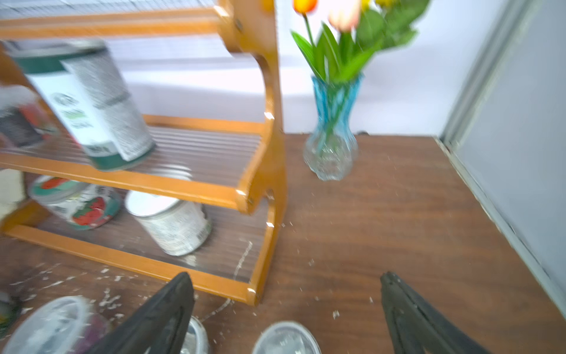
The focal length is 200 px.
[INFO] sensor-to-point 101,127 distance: 0.22 m.
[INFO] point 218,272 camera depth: 0.30 m.
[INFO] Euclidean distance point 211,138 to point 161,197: 0.10 m.
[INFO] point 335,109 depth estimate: 0.34 m.
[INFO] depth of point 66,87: 0.19 m.
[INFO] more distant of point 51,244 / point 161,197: Point 51,244.
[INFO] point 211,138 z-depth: 0.30 m.
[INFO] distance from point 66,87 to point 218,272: 0.27 m.
